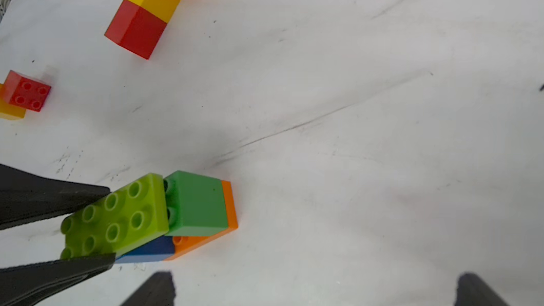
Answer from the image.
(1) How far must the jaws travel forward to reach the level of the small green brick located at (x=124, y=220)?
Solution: Approximately 0.071 m.
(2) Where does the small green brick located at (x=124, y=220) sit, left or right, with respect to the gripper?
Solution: Left.
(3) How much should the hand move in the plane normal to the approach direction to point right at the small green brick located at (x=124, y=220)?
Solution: Left by 0.099 m, down by 0.042 m.
